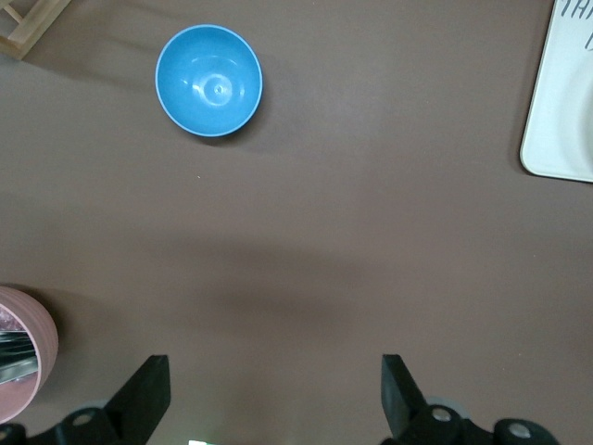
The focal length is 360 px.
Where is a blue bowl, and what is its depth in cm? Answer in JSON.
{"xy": [208, 81], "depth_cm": 48.3}
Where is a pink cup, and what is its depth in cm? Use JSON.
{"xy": [28, 311], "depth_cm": 48.2}
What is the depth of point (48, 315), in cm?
52.0
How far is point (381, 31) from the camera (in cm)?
49.1
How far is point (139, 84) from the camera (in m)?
0.496
